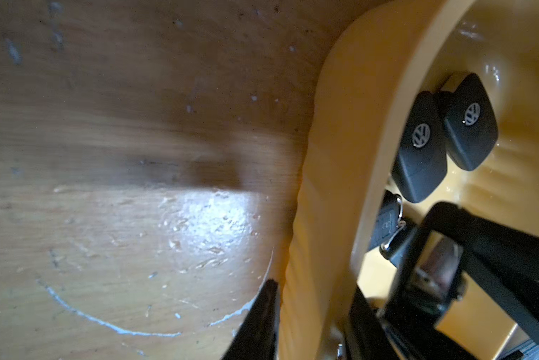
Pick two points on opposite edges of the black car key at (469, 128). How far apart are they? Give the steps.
Actual size ~ 5.9 cm
Edges: (458, 73), (477, 165)
Apparent size = sqrt((477 - 458)**2 + (165 - 73)**2) = 94 px
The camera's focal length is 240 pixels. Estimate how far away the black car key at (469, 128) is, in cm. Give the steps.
Depth = focal length * actual size / apparent size = 240 * 5.9 / 94 = 15.1 cm
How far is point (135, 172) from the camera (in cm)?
9.6
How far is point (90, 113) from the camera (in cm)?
8.4
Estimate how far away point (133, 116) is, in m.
0.089
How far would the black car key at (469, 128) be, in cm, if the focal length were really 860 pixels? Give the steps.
Depth = focal length * actual size / apparent size = 860 * 5.9 / 94 = 54.0 cm
